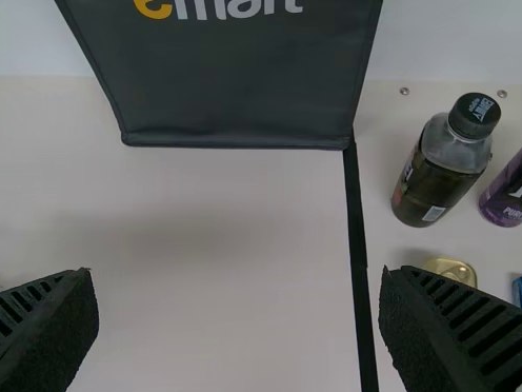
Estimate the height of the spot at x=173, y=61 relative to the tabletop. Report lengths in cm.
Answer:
Its height is 12.8 cm.
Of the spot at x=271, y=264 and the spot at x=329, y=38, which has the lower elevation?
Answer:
The spot at x=271, y=264 is lower.
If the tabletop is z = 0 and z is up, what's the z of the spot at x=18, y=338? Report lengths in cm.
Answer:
It's 35.7 cm up.
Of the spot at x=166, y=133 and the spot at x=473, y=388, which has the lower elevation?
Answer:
It's the spot at x=166, y=133.
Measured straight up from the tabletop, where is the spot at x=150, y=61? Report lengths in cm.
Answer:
It's 12.7 cm up.
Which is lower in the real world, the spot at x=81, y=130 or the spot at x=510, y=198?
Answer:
It's the spot at x=81, y=130.
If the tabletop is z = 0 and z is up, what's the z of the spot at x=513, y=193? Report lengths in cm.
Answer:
Its height is 6.1 cm.
